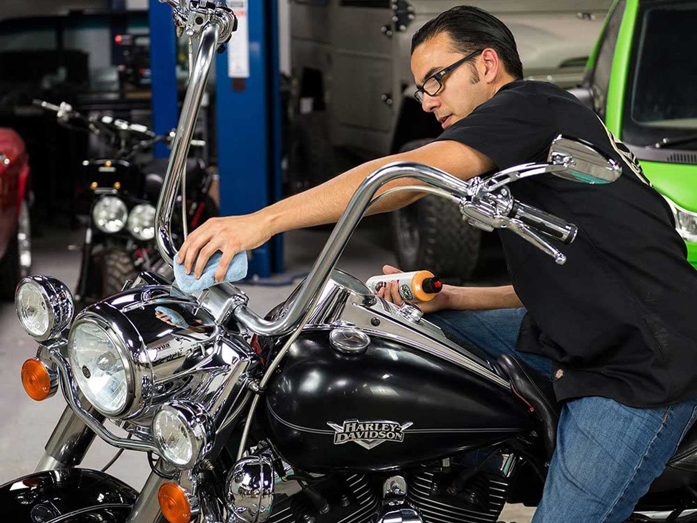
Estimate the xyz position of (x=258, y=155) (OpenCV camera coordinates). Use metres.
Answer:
(-0.58, -0.67, 5.95)

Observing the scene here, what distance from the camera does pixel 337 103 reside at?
6.89 metres

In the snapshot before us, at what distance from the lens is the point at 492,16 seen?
214 centimetres

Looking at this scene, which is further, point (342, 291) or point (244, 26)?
point (244, 26)

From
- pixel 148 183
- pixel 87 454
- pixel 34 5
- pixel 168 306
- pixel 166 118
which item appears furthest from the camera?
pixel 34 5

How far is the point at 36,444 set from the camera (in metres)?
3.68

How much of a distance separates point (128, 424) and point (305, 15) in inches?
239

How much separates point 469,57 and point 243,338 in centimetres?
81

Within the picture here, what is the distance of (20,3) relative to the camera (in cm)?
1188

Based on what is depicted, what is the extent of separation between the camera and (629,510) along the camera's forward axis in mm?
1821

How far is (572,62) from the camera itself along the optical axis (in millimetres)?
5953

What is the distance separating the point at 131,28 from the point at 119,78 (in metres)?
0.49

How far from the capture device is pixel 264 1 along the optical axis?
5848 mm

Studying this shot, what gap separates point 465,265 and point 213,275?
407 centimetres

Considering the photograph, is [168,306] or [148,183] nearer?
[168,306]

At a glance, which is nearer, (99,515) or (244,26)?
(99,515)

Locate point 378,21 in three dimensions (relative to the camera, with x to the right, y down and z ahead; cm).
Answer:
(20, -163, 630)

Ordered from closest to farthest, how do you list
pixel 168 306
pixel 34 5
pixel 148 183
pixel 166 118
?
pixel 168 306, pixel 148 183, pixel 166 118, pixel 34 5

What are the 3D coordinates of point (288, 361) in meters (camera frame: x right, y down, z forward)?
(-0.11, 0.18, 1.71)

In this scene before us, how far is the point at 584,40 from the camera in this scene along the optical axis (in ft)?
19.7

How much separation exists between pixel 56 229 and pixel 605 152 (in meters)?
6.26

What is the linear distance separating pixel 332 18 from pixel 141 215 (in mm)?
2699

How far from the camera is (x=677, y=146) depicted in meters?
4.27
